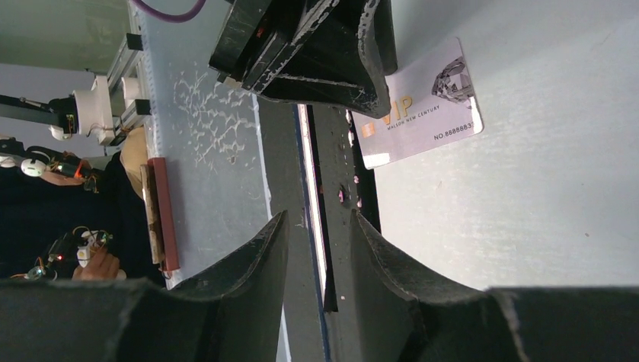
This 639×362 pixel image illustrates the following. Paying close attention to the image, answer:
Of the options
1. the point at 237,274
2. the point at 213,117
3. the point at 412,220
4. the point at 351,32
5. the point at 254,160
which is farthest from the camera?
the point at 213,117

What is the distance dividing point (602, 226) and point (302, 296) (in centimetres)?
23.2

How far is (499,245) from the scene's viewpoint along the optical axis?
170 millimetres

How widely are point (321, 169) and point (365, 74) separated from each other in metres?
0.12

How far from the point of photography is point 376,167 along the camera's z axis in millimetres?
228

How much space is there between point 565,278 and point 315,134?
7.44 inches

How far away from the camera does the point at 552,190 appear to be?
0.491ft

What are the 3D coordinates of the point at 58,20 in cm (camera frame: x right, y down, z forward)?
(-111.1, -68.0, 139.2)

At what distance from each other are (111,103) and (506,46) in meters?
0.90

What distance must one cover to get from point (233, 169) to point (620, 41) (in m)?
0.34

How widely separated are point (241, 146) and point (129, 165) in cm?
50.1

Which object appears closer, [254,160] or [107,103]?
[254,160]

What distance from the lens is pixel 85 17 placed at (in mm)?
1415

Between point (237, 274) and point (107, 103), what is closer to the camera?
point (237, 274)

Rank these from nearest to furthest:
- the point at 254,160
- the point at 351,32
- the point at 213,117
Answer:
the point at 351,32 < the point at 254,160 < the point at 213,117

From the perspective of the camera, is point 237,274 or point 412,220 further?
point 412,220

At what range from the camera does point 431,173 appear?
19.6 centimetres

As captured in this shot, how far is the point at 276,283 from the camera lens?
102 mm

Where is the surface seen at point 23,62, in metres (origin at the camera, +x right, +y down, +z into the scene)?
(-1.387, -0.556, 1.535)

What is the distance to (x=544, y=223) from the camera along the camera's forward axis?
154 mm

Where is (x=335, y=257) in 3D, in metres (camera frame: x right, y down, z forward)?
(0.013, 0.063, 0.269)

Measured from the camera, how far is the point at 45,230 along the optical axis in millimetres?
771

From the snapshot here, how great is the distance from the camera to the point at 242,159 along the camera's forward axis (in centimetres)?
36.3
